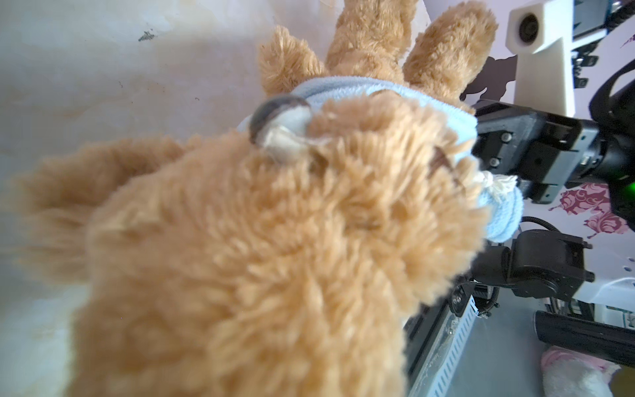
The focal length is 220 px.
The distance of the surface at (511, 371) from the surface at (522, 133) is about 0.554 meters.
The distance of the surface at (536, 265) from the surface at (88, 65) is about 0.538 meters.
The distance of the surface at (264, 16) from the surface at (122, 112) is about 0.182 meters.
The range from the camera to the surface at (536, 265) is 0.313 meters.
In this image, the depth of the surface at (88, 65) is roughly 0.167 meters.
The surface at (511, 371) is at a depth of 0.466 meters.
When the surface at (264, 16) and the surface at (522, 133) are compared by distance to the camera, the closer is the surface at (522, 133).
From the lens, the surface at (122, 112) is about 0.174 meters away.
